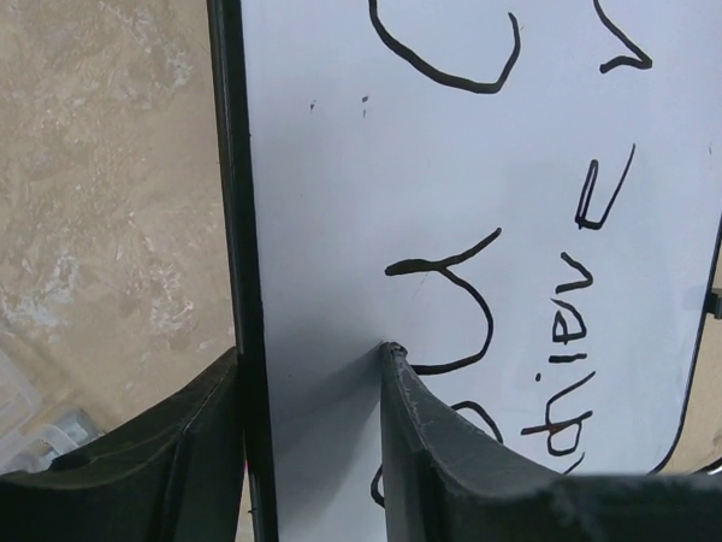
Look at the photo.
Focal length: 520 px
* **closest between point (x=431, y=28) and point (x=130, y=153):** point (x=431, y=28)
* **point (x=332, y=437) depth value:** 148 mm
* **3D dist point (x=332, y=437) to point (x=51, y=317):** 237 mm
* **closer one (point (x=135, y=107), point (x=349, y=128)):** point (x=349, y=128)
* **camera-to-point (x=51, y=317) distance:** 303 mm
